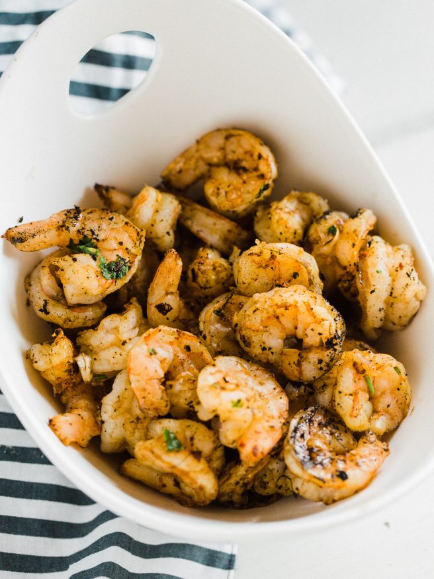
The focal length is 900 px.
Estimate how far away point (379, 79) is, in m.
0.557
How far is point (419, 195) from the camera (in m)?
0.508
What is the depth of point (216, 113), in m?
0.419
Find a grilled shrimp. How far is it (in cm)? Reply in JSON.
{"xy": [88, 249], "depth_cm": 37.5}
